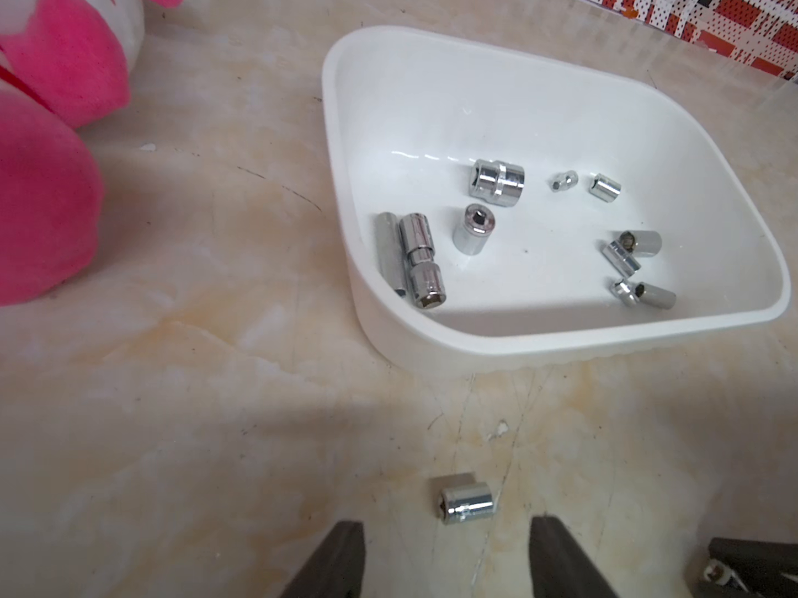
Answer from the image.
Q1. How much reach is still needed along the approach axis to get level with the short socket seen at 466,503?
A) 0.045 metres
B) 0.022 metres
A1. A

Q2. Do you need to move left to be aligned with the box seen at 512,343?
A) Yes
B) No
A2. B

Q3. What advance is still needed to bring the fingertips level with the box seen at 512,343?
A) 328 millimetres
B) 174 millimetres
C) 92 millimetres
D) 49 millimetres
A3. D

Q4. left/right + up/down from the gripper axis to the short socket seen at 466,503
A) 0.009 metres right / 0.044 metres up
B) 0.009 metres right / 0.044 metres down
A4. B

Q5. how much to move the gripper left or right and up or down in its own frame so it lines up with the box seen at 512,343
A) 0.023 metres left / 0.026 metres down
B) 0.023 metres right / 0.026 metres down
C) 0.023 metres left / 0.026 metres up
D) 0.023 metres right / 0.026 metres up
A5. D

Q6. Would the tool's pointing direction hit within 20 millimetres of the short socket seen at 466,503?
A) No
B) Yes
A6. A

